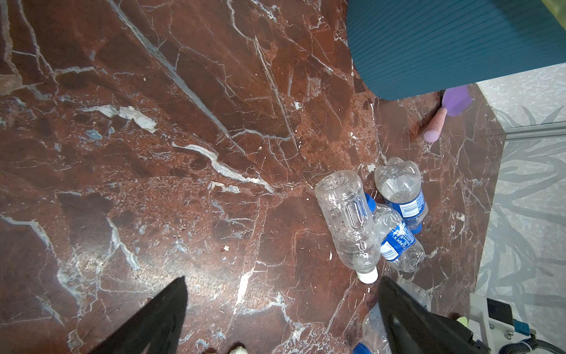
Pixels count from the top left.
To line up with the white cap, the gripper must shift right.
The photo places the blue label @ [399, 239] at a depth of 32.0 cm.
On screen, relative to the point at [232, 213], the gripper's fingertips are lower.
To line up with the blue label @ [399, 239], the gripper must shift right.
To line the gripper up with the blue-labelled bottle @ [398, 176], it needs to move 17.6 cm right.
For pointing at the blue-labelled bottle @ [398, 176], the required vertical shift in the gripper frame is down.
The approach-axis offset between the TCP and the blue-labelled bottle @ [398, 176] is 20.0 cm.
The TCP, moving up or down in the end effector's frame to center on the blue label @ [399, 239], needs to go 14.0 cm down.
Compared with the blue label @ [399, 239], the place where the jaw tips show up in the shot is lower.
